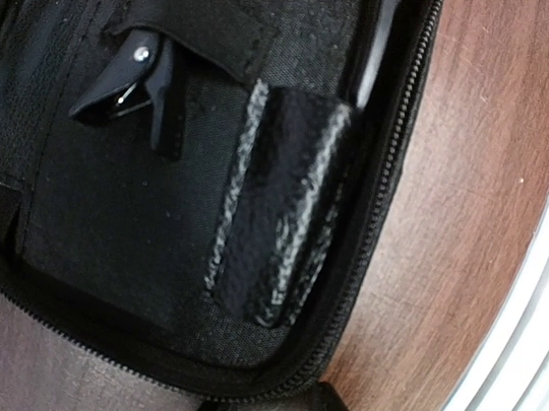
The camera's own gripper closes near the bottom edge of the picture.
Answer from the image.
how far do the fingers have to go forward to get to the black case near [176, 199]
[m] Still 0.013 m.
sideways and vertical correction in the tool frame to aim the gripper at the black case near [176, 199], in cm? The sideways and vertical offset from the gripper's axis to the black case near [176, 199] is 2.4 cm left and 5.8 cm up.
